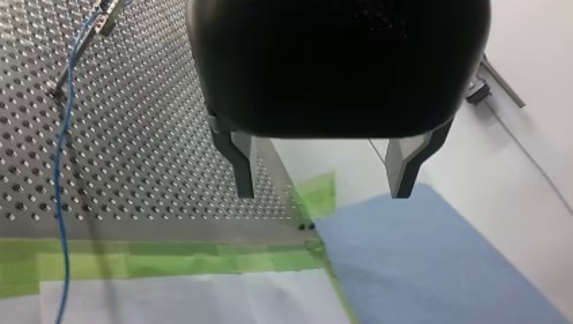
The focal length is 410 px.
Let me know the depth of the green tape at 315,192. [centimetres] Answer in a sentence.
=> Seen from the camera, the green tape at 315,192 lies at a depth of 74.8 cm.
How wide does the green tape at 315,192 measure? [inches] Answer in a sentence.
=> The width across the green tape at 315,192 works out to 2.5 in.
